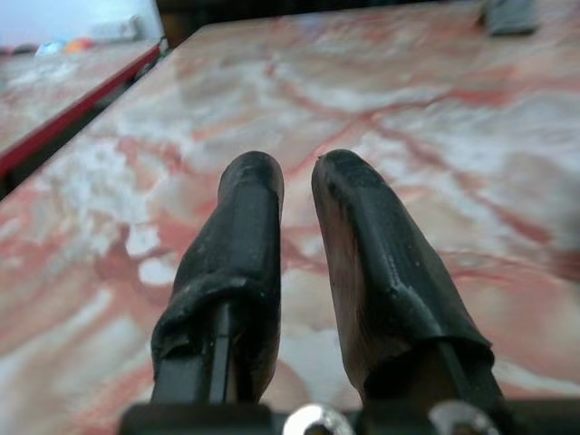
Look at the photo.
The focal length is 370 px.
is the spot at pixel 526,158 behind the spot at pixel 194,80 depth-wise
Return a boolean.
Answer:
false
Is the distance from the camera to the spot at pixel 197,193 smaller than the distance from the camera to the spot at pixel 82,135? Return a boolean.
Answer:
true
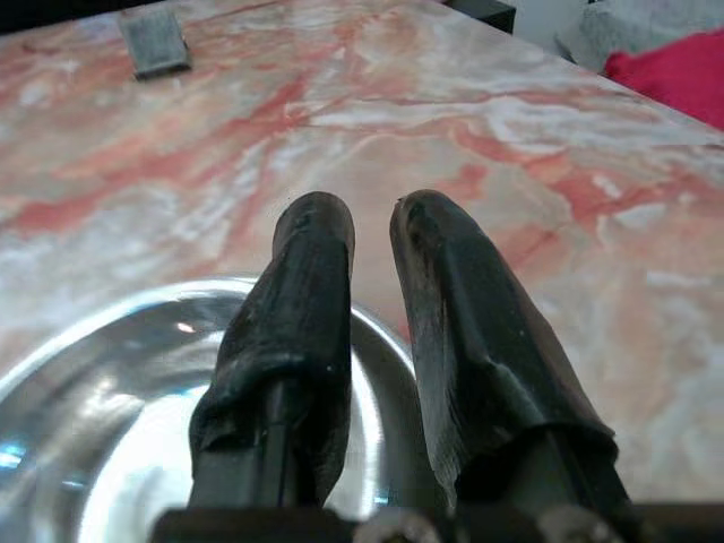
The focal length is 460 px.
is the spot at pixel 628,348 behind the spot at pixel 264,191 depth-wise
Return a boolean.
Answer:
false
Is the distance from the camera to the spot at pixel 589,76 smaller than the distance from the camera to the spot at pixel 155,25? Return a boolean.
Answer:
true
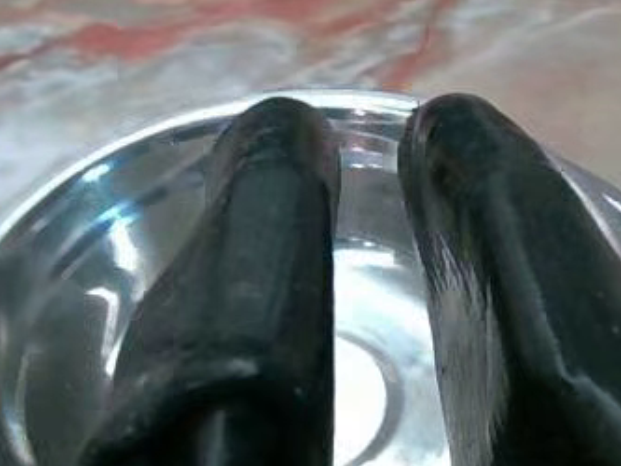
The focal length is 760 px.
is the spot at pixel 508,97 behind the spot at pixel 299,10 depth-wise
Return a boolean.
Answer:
false
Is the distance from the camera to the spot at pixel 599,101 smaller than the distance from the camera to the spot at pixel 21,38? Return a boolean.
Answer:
true
